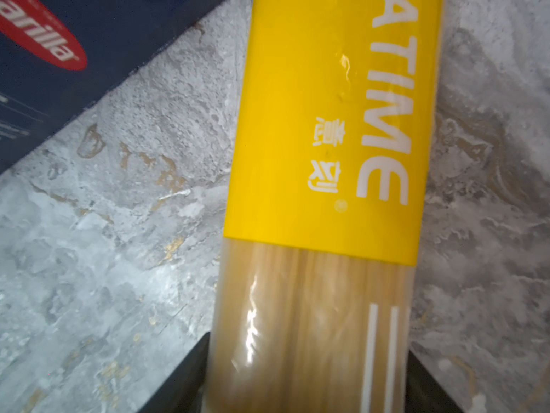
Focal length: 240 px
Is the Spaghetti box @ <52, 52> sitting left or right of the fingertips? Left
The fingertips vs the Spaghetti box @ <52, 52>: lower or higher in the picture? Lower
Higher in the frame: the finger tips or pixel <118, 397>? The finger tips
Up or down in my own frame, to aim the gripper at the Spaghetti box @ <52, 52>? Up
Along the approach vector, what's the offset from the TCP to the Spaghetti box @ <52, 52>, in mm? 45 mm
